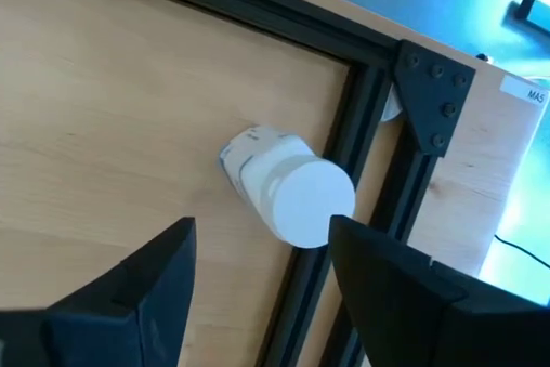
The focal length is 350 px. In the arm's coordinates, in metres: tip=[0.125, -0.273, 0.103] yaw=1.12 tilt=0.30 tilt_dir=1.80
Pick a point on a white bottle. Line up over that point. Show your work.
White bottle: at (298, 189)
Where the gripper would land: (204, 172)
Offset right in the picture ≈ 0.027 m
Offset up in the picture ≈ 0.005 m, after correcting for the viewing angle (in raw pixels, the point is below the landing spot)
Picture right, in the arm's axes = (cos(yaw), sin(yaw)) = (cos(1.12), sin(1.12)) = (0.436, 0.900)
Picture up, in the arm's axes = (-sin(yaw), cos(yaw)) = (-0.900, 0.436)
Move = offset right × picture right + offset up × picture up = 0.027 × (0.436, 0.900) + 0.005 × (-0.900, 0.436) = (0.007, 0.026) m
Target = tip + move = (0.125, -0.273) + (0.007, 0.026) = (0.132, -0.247) m
Distance to move = √(0.007² + 0.026²) = 0.027 m
Already lined up (within 0.02 m)? 0.027 ≥ 0.02, so no
